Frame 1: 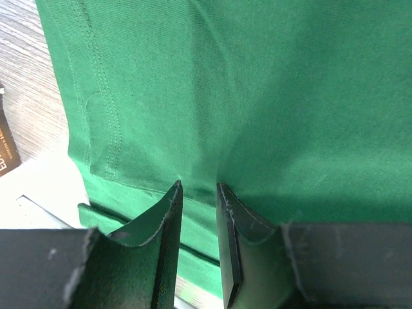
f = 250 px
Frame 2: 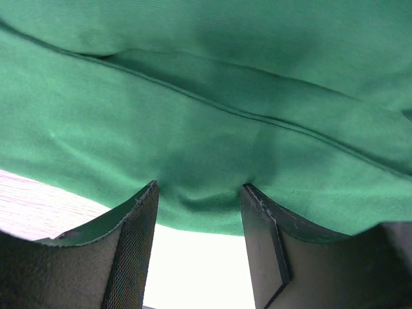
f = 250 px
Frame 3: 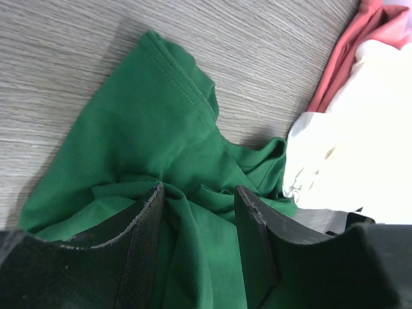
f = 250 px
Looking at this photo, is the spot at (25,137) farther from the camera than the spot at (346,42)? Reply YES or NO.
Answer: NO.
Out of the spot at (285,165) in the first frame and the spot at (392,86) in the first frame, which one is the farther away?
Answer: spot at (285,165) in the first frame
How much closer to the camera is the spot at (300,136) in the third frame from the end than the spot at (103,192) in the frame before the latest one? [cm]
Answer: 6.6
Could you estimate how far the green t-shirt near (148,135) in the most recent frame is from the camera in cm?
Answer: 16.9
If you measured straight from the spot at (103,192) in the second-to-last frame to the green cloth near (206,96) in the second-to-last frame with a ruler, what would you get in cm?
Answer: 9.9
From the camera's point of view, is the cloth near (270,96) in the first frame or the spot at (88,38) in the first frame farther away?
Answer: spot at (88,38) in the first frame
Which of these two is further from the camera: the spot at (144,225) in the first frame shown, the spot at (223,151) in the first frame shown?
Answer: spot at (223,151) in the first frame shown
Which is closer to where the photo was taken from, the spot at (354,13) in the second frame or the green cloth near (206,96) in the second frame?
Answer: spot at (354,13) in the second frame
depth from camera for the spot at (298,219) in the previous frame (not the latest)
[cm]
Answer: 8.9
